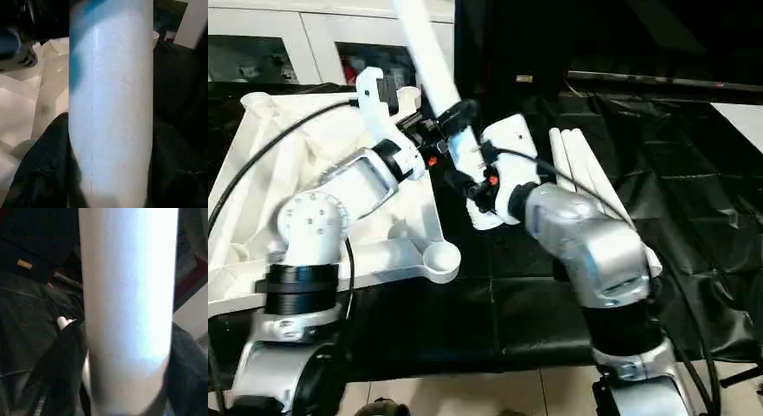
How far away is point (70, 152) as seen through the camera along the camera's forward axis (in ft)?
0.266

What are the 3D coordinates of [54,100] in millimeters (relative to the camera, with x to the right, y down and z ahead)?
(-85, -7, 286)

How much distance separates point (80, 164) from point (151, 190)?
0.118ft

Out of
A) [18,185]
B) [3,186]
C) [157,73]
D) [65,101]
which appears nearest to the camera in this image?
[18,185]

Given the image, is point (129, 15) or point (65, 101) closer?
point (129, 15)

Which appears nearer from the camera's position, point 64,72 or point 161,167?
point 161,167

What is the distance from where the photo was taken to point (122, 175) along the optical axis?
0.073m

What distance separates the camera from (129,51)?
0.243 feet

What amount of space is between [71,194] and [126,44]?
0.074 m

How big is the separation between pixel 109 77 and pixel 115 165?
0.124 ft

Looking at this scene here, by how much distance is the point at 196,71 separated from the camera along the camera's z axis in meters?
0.460

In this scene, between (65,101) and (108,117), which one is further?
(65,101)

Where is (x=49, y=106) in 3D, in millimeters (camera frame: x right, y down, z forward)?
(-89, 4, 273)

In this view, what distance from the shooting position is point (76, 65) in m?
0.080

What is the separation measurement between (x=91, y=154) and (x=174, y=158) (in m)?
0.034

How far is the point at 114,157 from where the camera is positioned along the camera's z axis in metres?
0.072

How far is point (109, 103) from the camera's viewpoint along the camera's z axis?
0.072 meters

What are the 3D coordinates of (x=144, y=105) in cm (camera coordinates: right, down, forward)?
(1.8, 0.1, 7.8)

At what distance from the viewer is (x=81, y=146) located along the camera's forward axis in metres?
0.076

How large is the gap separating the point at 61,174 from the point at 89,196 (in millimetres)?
19

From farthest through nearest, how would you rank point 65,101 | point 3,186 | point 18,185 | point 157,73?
point 157,73
point 65,101
point 3,186
point 18,185

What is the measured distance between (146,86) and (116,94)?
0.015 metres

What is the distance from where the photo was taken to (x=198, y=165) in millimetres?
64
